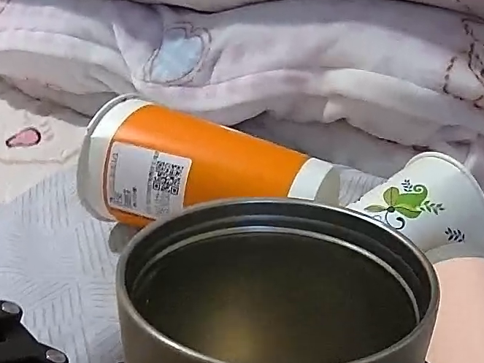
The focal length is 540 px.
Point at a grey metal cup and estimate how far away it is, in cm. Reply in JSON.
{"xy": [279, 326], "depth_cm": 14.6}
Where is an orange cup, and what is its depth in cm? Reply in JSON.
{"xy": [149, 161], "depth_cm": 28.8}
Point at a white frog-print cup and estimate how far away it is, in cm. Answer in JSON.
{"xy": [433, 200], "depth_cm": 25.0}
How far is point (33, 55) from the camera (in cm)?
48.5
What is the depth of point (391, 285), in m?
0.130
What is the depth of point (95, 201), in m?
0.308
